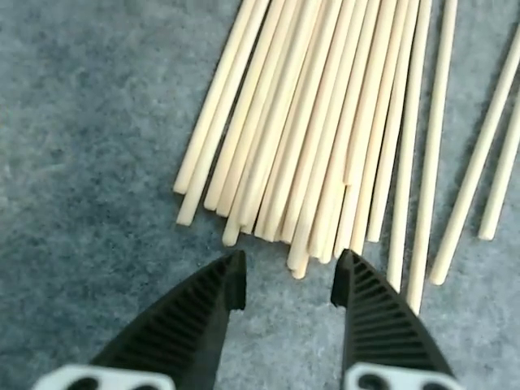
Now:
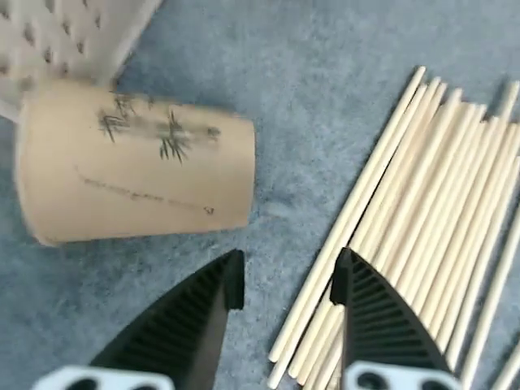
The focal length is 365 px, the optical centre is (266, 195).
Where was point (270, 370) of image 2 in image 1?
[180, 207]
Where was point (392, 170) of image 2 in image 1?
out of view
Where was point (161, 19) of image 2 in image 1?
out of view
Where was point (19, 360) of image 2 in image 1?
out of view
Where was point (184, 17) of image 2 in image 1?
out of view
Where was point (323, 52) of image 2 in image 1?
out of view
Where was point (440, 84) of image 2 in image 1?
out of view
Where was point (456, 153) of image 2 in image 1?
out of view
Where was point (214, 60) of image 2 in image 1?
out of view
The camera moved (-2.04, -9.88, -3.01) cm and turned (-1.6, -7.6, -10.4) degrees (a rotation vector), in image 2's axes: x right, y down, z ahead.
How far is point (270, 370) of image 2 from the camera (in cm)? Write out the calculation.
Match in image 1: (180, 207)
Lens distortion: small
Without the rotation = (180, 207) rotated by (1.6, 7.6, 10.4) degrees = (230, 186)
Disparity in y = 186 - 370 = -184 px
Pixels from centre = 186 - 195 = -9 px
Depth = (focal length * move down - pixels from centre * move ahead) / disparity = (365 * (-9.88) - (-9) * (-3.01)) / (-184) = (-3606.2 - 27.09) / (-184) = -3633.29 / (-184) = 19.7 cm
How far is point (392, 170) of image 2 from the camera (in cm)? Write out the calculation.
Match in image 1: out of view, so can't triangulate
Estimated depth ≈ 23.0 cm
